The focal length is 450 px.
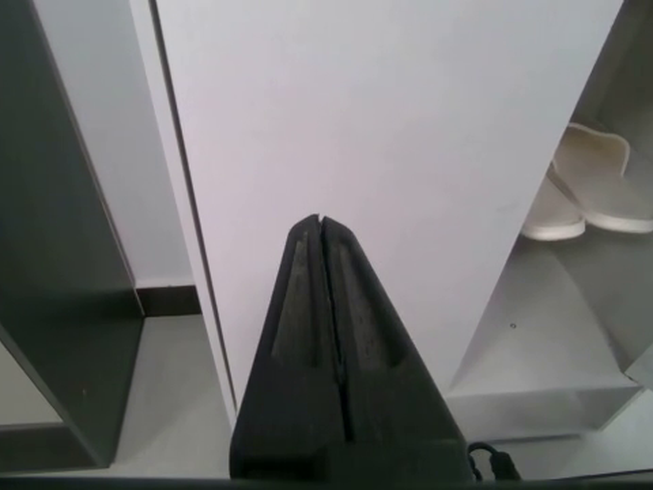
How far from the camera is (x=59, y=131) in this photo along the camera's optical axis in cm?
52.2

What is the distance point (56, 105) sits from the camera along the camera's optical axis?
1.697 ft

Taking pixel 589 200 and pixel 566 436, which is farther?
pixel 566 436

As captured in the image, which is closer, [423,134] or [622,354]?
[423,134]

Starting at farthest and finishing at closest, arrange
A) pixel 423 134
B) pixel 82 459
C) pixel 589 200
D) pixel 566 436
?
pixel 566 436 > pixel 82 459 > pixel 589 200 > pixel 423 134

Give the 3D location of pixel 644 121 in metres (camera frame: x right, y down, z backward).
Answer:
(0.381, -0.149, -0.584)

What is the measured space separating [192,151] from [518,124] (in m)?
0.22

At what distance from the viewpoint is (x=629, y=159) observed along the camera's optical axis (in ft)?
1.85

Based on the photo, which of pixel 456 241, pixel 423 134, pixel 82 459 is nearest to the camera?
pixel 423 134

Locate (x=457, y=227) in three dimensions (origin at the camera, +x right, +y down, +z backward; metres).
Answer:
(0.104, -0.014, -0.375)

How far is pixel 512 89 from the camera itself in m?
0.30

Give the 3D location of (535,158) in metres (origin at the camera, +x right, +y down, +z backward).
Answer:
(0.148, -0.062, -0.338)

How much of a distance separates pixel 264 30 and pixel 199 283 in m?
0.21

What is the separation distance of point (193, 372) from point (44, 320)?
1.035ft

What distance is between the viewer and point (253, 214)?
338 mm

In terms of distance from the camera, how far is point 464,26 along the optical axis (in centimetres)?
26.9

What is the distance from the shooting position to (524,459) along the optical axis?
685mm

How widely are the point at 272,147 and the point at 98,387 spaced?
1.584ft

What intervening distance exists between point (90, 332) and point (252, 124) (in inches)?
17.48

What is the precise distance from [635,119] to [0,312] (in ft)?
2.45

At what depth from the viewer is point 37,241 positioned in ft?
1.52

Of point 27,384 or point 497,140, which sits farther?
point 27,384

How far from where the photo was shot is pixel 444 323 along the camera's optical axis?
1.514 feet
